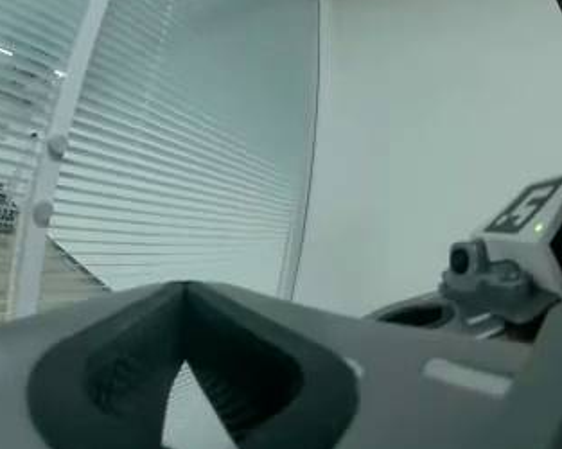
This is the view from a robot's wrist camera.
How far back from the lens is the plain white wall at (x=422, y=112)? A rough figure will do. Answer in a sentence.
The range from the camera to the plain white wall at (x=422, y=112) is 1010 mm.
How far back from the lens is the surface at (x=15, y=178)? A rough figure will do. Answer in a sentence.
The range from the camera to the surface at (x=15, y=178) is 244 mm.
How far back from the lens is the surface at (x=257, y=142)? A rough figure will do. Answer in a sentence.
The range from the camera to the surface at (x=257, y=142) is 730 mm.
How far back from the lens is the surface at (x=139, y=146)? A rough figure will do. Answer in a sentence.
The range from the camera to the surface at (x=139, y=146) is 415 mm.
How far back from the lens is the surface at (x=232, y=250)? A rough figure will do. Answer in a sentence.
The range from the camera to the surface at (x=232, y=250) is 709 mm.
How far back from the lens is the surface at (x=282, y=112)? A rough figure will do. Answer in a sentence.
The range from the camera to the surface at (x=282, y=112) is 827 mm.
The surface at (x=404, y=173) or the surface at (x=78, y=268), farther from camera? Answer in a sentence.
Checking the surface at (x=404, y=173) against the surface at (x=78, y=268), the farther from the camera turns out to be the surface at (x=404, y=173).
Between the plain white wall at (x=422, y=112) and the surface at (x=78, y=268), what's the distance? A rough figure will do. Answer in a sentence.
Measured point to point, the plain white wall at (x=422, y=112) and the surface at (x=78, y=268) are 1201 mm apart.
